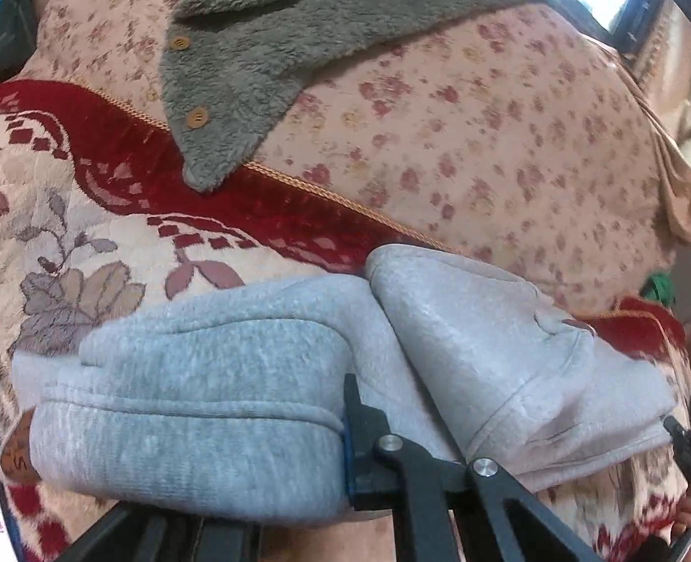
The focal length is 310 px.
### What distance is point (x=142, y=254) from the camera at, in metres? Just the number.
0.240

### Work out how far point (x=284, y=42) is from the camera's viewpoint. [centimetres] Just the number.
26.3

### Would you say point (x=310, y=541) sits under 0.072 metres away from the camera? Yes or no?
no

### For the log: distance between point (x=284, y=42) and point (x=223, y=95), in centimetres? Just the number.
9.4

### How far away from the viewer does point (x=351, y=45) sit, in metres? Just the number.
0.288

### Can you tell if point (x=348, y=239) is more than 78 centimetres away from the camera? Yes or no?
no

